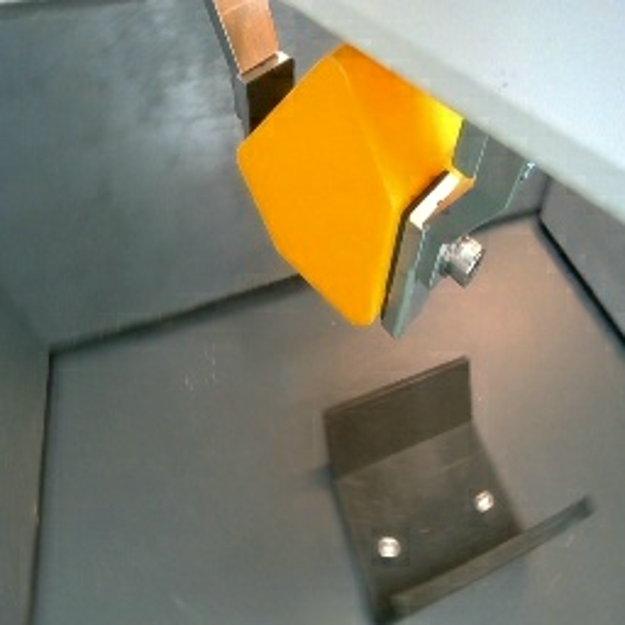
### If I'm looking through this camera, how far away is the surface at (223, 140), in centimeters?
about 34 centimeters

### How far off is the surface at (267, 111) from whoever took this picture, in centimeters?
about 15 centimeters

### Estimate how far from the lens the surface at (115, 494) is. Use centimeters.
about 28 centimeters

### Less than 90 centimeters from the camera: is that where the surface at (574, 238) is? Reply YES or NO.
YES

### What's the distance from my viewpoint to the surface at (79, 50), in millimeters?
about 306 millimeters

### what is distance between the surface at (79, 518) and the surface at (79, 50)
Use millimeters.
about 273 millimeters

